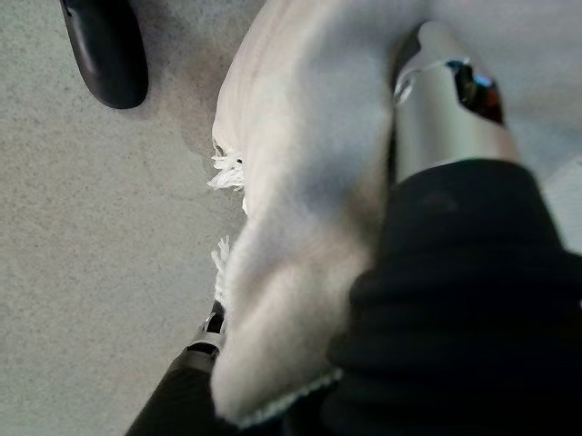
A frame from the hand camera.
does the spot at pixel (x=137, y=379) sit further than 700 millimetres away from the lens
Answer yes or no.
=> no
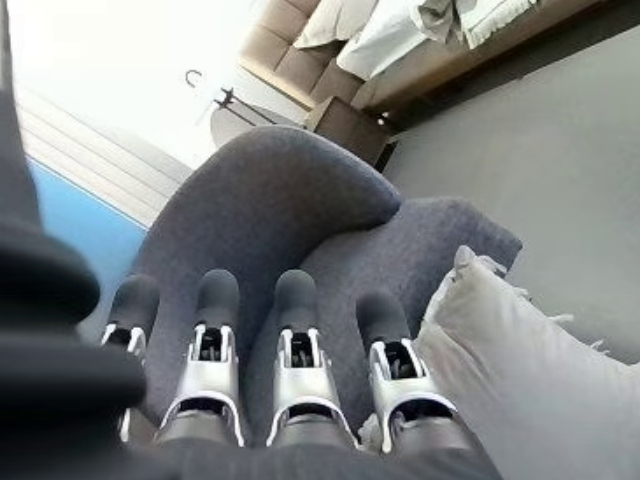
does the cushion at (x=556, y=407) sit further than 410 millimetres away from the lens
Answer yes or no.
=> yes
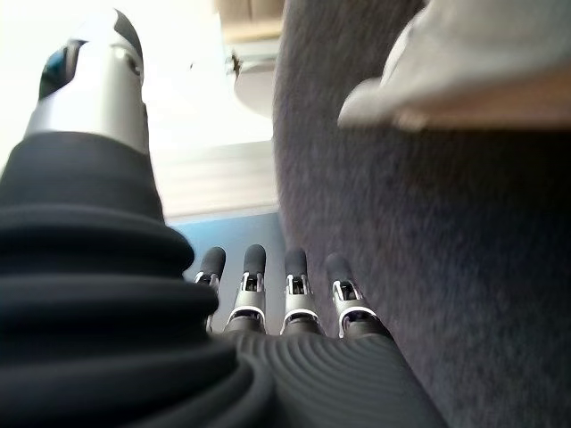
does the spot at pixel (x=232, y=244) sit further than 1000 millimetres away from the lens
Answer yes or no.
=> no
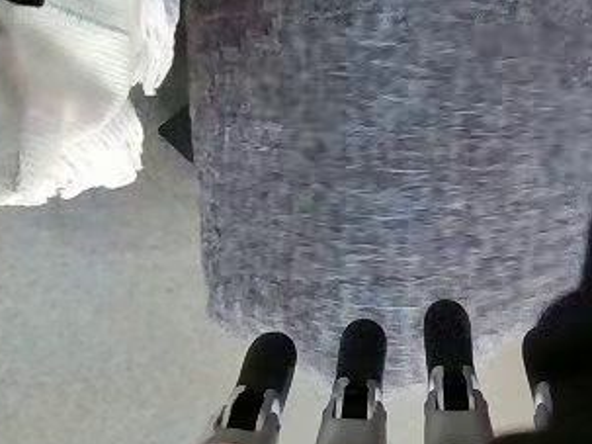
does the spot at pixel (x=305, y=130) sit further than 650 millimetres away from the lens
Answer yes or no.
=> no
